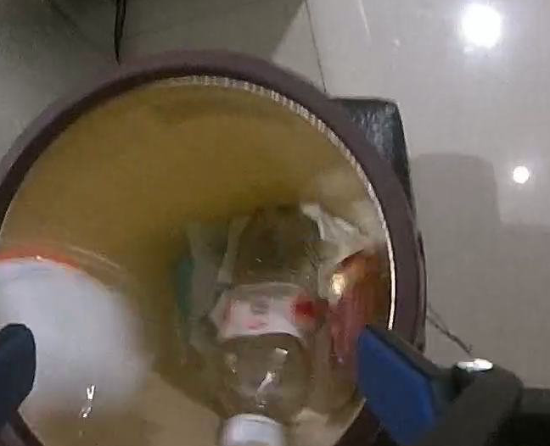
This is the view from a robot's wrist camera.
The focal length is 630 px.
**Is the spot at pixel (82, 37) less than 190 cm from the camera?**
Yep.

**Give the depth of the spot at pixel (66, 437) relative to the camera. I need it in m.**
About 0.331 m from the camera.

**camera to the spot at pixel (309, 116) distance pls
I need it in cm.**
Around 30.7 cm.

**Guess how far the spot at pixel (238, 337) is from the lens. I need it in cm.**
I'd estimate 40.5 cm.

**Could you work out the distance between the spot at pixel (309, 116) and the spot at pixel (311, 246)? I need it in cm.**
My estimate is 19.6 cm.

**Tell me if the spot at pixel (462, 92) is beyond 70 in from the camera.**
Nope.

